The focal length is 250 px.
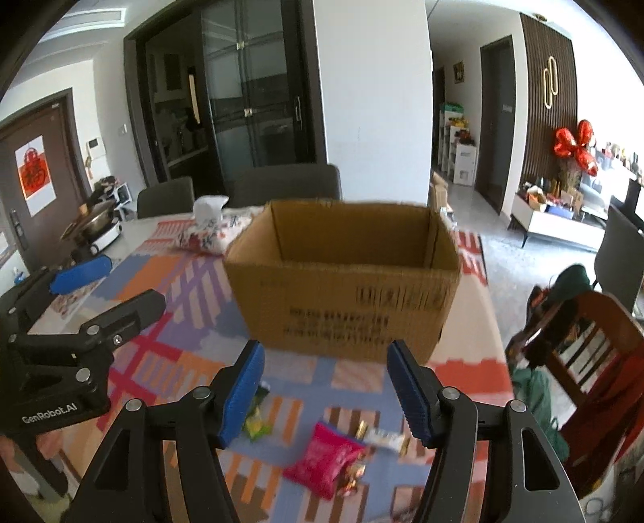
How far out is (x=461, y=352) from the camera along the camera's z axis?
0.291 metres

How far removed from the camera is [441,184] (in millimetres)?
1318

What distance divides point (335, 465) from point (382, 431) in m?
0.070

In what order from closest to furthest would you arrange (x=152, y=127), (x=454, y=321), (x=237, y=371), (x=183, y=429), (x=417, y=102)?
(x=183, y=429) → (x=237, y=371) → (x=454, y=321) → (x=417, y=102) → (x=152, y=127)

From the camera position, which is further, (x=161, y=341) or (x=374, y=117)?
(x=374, y=117)

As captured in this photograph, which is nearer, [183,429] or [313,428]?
[183,429]

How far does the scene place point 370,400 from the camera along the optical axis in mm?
259

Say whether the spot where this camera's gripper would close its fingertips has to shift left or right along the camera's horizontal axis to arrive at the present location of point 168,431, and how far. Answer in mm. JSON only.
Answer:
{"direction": "left", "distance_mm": 54}

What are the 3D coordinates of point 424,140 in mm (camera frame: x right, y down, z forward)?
(542, -752, 1141)

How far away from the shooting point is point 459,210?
2.346 meters

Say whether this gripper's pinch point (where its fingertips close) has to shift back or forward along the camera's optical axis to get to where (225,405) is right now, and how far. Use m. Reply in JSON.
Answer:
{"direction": "back", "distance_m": 0.060}

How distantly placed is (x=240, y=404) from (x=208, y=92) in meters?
1.866

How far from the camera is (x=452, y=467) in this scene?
4.3cm

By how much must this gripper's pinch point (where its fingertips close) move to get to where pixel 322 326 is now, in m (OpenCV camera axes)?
(-0.005, 0.017, 0.136)

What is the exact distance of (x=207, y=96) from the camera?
3.955 feet

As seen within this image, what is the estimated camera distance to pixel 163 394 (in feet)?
0.872

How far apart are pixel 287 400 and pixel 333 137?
1337mm

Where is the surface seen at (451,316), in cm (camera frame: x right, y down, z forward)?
(19.3, 6.0, 34.4)

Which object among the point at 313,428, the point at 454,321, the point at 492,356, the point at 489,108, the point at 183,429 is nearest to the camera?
the point at 183,429

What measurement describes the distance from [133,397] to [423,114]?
1545mm

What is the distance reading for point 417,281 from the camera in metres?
0.199

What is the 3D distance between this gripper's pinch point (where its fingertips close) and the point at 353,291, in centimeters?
9.8

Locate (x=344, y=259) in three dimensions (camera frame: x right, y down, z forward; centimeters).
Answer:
(2.9, -2.7, 37.7)

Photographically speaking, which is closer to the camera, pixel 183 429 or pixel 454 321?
pixel 183 429

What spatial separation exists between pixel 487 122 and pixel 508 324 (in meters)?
2.732

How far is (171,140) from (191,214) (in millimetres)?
2377

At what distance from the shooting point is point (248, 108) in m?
1.265
